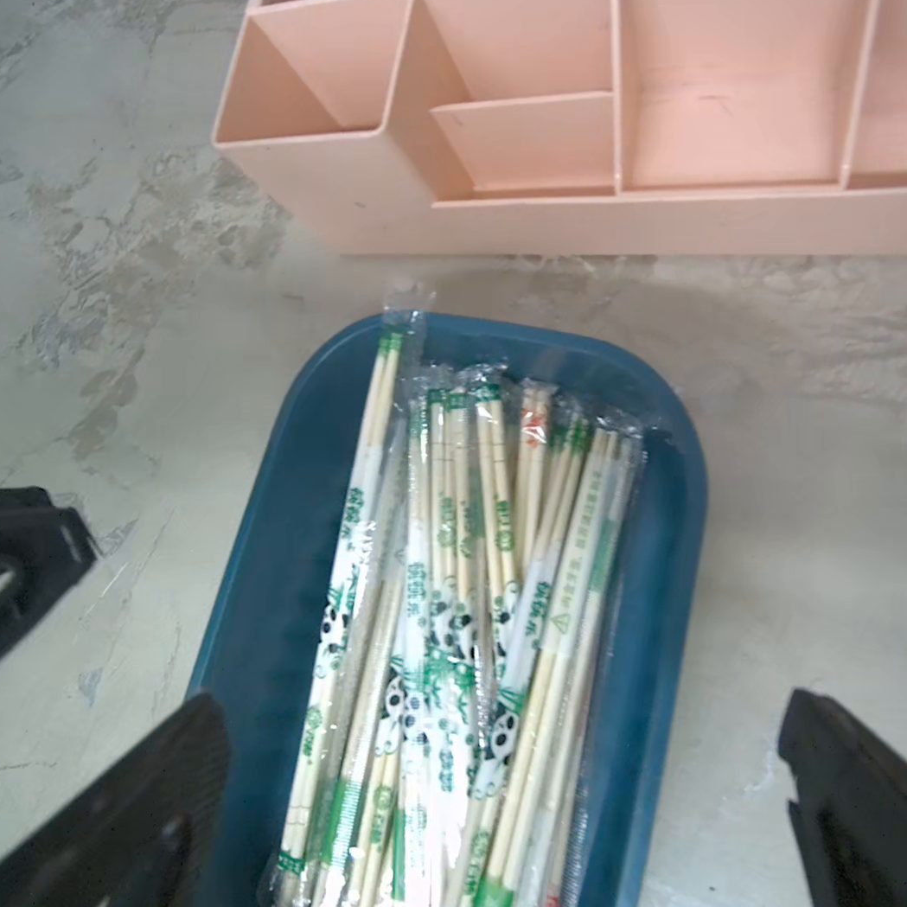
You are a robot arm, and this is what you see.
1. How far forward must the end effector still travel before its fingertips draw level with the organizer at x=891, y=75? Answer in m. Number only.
0.200
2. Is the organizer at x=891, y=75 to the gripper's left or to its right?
right
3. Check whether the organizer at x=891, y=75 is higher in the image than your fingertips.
yes
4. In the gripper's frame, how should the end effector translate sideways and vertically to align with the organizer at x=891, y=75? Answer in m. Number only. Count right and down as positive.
[0.150, -0.096]
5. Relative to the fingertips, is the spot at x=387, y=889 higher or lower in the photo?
lower
